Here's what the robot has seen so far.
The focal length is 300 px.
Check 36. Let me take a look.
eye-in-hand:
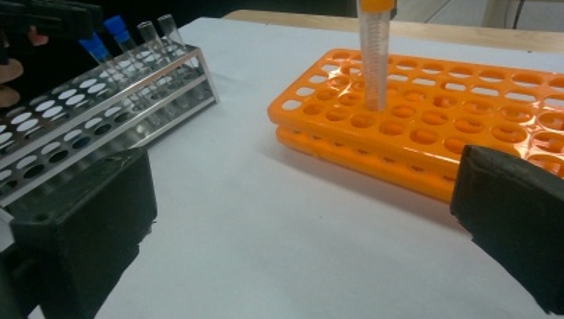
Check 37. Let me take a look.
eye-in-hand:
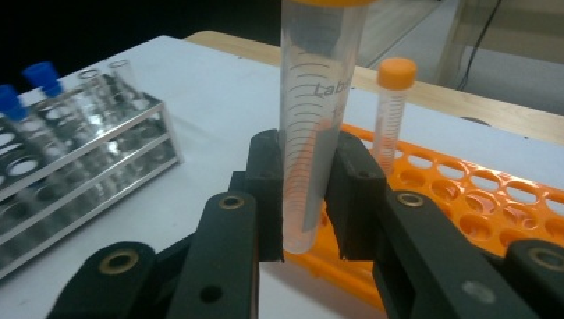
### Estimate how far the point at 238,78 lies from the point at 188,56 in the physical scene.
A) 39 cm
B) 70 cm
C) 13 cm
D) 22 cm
C) 13 cm

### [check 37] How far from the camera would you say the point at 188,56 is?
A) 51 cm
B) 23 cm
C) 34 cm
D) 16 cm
A) 51 cm

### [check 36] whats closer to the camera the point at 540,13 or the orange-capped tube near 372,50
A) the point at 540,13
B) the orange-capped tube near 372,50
B) the orange-capped tube near 372,50

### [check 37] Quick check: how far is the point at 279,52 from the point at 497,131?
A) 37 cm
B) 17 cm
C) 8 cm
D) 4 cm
A) 37 cm

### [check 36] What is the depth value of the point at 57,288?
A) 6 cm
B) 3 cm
A) 6 cm

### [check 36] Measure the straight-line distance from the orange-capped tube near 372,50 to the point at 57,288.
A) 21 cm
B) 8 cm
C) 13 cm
A) 21 cm

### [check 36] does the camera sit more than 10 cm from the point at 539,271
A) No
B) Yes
A) No

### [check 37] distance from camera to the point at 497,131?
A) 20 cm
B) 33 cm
B) 33 cm

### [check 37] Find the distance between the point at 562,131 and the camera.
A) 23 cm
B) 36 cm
B) 36 cm

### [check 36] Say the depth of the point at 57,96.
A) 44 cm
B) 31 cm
B) 31 cm

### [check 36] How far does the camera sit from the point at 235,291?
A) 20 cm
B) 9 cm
A) 20 cm

